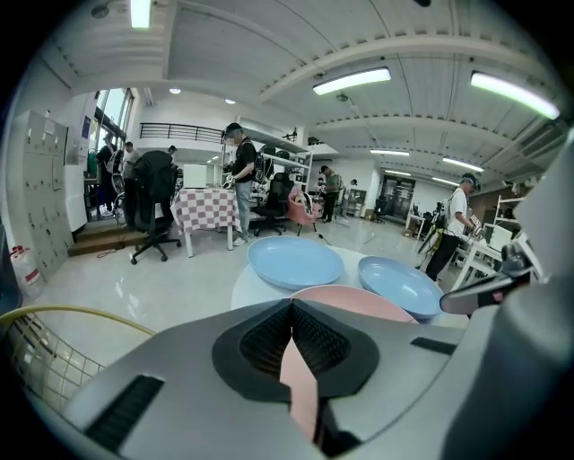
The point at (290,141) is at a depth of 2.51 meters.
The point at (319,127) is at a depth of 3.18 meters.
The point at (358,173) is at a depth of 5.03 meters.
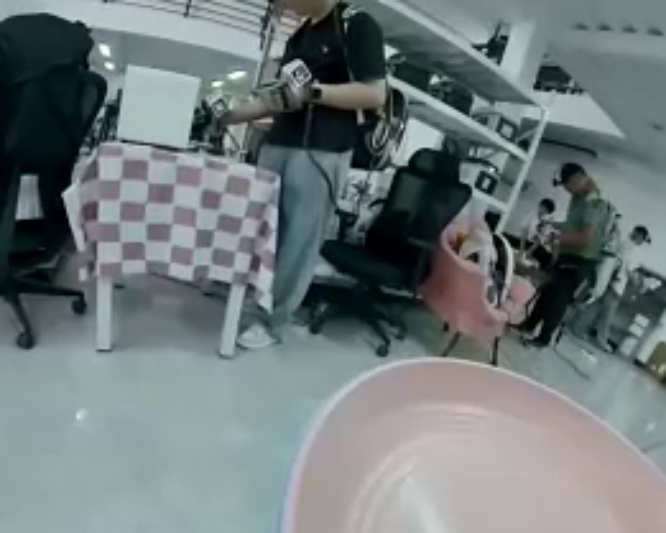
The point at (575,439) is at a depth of 0.17 meters.
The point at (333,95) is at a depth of 1.40 meters.
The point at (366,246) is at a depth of 2.37 meters.
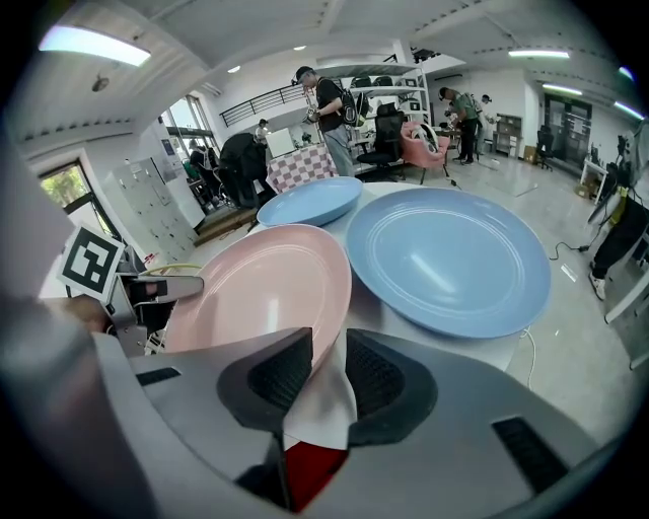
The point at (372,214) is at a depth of 0.23 meters.
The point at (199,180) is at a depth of 2.91 meters.
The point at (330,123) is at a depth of 1.29 meters.
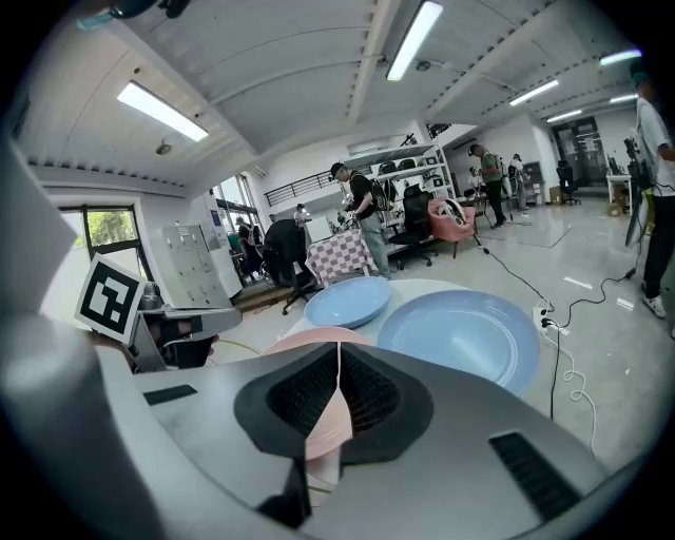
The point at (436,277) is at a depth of 1.61 meters.
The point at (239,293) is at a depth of 3.04 meters.
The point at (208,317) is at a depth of 0.15 meters.
